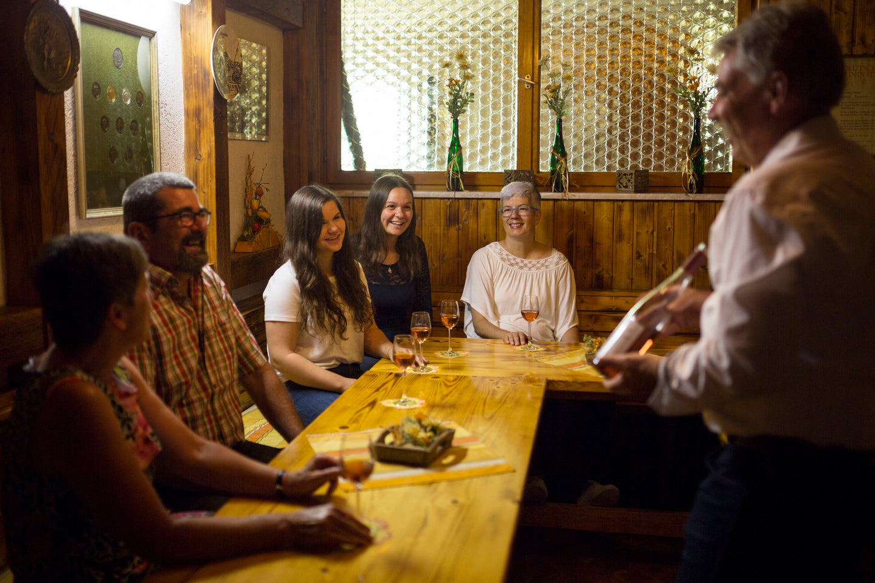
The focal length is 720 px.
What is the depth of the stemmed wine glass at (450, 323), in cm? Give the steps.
Edge pixels: (449, 299), (449, 357)
Actual span ≈ 22.2 cm
Span in the image = 357 − 299 = 58 px
Distance = focal length × actual span / span in the image = 720 × 22.2 / 58 = 275.6 cm
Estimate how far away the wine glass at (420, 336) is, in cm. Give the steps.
Edge pixels: (420, 311), (420, 368)
Actual span ≈ 20.2 cm
Span in the image = 368 − 311 = 57 px
Distance = focal length × actual span / span in the image = 720 × 20.2 / 57 = 255.2 cm
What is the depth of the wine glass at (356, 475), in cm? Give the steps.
Edge pixels: (356, 431), (360, 517)
Actual span ≈ 17.7 cm
Span in the image = √((360 − 356)² + (517 − 431)²) = 86 px
Distance = focal length × actual span / span in the image = 720 × 17.7 / 86 = 148.2 cm
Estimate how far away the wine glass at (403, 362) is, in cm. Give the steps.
Edge pixels: (404, 334), (404, 407)
Actual span ≈ 22.0 cm
Span in the image = 407 − 334 = 73 px
Distance = focal length × actual span / span in the image = 720 × 22.0 / 73 = 217.0 cm
